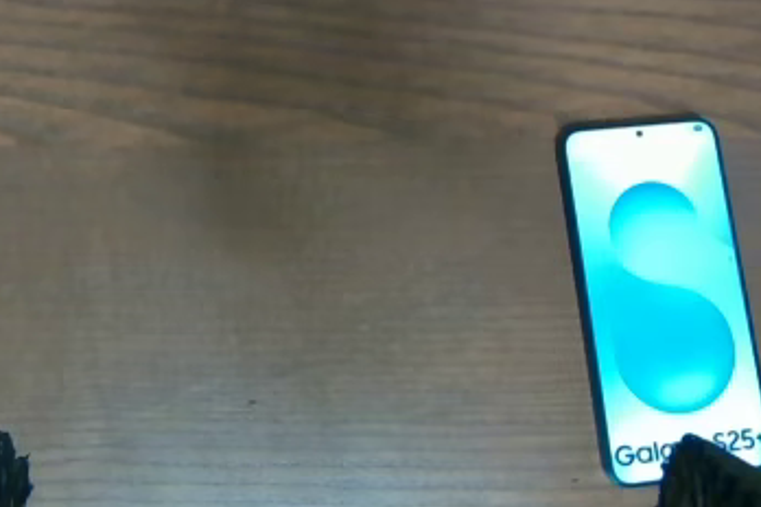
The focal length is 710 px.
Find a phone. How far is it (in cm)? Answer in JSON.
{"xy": [652, 234], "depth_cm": 31.5}
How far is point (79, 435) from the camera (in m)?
0.288
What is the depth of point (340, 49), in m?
0.325
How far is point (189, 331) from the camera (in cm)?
29.9
